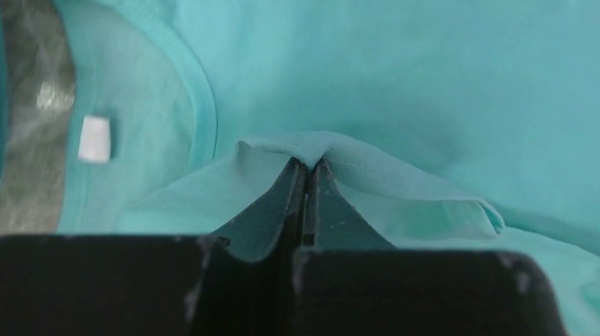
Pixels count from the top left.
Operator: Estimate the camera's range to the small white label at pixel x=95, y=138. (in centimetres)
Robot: ~23.8 cm
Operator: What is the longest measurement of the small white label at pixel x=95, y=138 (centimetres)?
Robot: ~2.7 cm
